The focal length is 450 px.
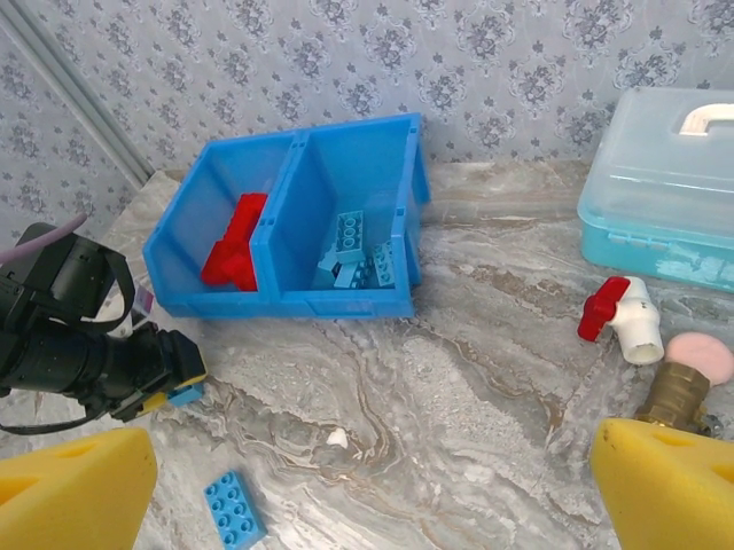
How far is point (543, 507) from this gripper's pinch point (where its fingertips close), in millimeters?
328

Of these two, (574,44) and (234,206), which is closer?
(574,44)

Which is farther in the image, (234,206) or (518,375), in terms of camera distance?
(234,206)

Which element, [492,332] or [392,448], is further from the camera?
[492,332]

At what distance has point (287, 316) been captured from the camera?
540mm

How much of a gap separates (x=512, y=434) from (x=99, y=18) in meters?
0.765

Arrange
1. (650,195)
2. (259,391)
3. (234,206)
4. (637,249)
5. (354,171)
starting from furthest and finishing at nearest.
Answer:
(234,206) → (354,171) → (259,391) → (637,249) → (650,195)

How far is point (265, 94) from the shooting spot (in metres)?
0.661

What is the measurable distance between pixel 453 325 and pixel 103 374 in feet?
1.093

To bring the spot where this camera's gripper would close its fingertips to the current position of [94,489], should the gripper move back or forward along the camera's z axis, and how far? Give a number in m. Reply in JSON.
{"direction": "back", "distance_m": 0.018}

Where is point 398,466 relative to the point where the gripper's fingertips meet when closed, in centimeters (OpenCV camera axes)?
(2.6, 13.6, 30.7)

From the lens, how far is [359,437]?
42.5cm

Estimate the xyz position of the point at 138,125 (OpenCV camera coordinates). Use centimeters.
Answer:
(-40.8, -26.6, 78.7)

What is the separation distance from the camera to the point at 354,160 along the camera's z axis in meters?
0.598

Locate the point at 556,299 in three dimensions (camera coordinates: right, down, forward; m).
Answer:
(0.195, 0.025, 0.464)

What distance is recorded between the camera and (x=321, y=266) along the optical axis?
52.9 centimetres

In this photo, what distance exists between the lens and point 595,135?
0.571m

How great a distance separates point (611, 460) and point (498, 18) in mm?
527

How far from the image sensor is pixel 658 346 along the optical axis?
0.374 meters

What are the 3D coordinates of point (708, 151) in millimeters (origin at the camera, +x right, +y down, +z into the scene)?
(287, -105, 374)

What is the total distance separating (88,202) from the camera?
0.790 metres

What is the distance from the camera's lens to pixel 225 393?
19.46 inches

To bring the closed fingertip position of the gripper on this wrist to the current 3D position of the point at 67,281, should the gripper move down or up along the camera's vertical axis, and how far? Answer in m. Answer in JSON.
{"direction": "up", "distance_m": 0.031}

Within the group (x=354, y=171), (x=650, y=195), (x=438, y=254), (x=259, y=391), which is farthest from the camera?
(x=354, y=171)

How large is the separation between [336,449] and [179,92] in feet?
1.962

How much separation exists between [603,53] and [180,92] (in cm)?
59.8

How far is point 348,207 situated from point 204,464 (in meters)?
0.364
